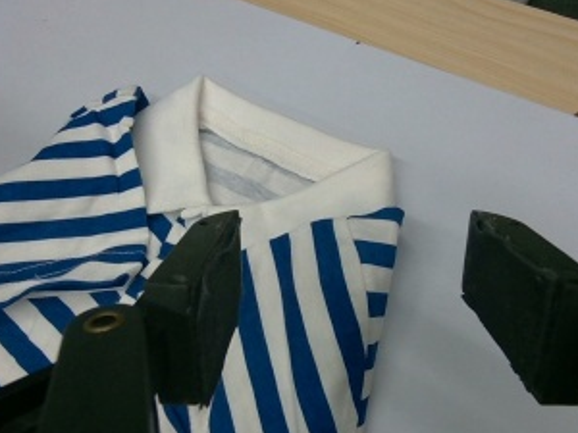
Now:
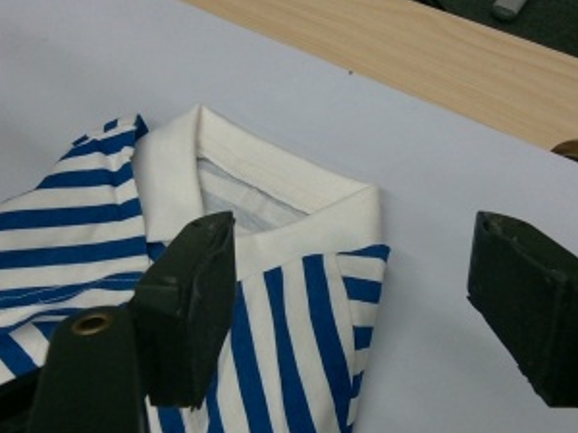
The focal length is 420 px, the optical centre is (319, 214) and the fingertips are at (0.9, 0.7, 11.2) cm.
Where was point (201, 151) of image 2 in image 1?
[203, 122]
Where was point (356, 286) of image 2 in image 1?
[368, 249]
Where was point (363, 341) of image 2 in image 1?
[377, 308]
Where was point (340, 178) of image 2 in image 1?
[348, 144]
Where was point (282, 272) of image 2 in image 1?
[289, 238]
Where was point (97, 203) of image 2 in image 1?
[96, 174]
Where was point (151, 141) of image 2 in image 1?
[152, 114]
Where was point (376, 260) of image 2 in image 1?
[390, 223]
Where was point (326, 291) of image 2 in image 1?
[337, 256]
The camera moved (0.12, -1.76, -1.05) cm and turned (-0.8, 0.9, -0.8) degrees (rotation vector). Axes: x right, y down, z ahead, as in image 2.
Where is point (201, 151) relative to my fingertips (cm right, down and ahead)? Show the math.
Match in image 1: (203, 122)
Lens distortion: small
Without the rotation = (203, 122) rotated by (0.8, -0.9, 0.8) degrees = (197, 114)
Disparity in y = 114 − 151 = -37 px
Pixels from centre = 114 − 214 = -100 px
Depth = (focal length × move down − pixels from centre × move ahead) / disparity = (420 × (-1.76) − (-100) × (-1.05)) / (-37) = (-739.2 − 105) / (-37) = -844.2 / (-37) = 22.8 cm
Right of the camera = (x − centre x) × depth / focal length = (201 − 319) × 22.8 / 420 = -6.4 cm
Down from the camera = (y − centre y) × depth / focal length = (151 − 214) × 22.8 / 420 = -3.4 cm
From the fingertips = (right, down, depth) − fingertips = (-6.4, -3.4, 22.8) − (0.9, 0.7, 11.2) = (-7.3, -4.1, 11.6) cm
Would the fingertips close on that exact spot? no
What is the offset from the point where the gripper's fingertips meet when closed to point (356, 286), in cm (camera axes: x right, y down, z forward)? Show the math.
Match in image 1: (368, 249)
Lens distortion: small
Without the rotation = (368, 249) rotated by (0.8, -0.9, 0.8) degrees = (361, 244)
Disparity in y = 244 − 286 = -42 px
Pixels from centre = 244 − 214 = 30 px
Depth = (focal length × move down − pixels from centre × move ahead) / disparity = (420 × (-1.76) − 30 × (-1.05)) / (-42) = (-739.2 − (-31.5)) / (-42) = -707.7 / (-42) = 16.9 cm
Right of the camera = (x − centre x) × depth / focal length = (356 − 319) × 16.9 / 420 = 1.5 cm
Down from the camera = (y − centre y) × depth / focal length = (286 − 214) × 16.9 / 420 = 2.9 cm
From the fingertips = (right, down, depth) − fingertips = (1.5, 2.9, 16.9) − (0.9, 0.7, 11.2) = (0.6, 2.2, 5.7) cm
Would the fingertips close on that exact spot? no
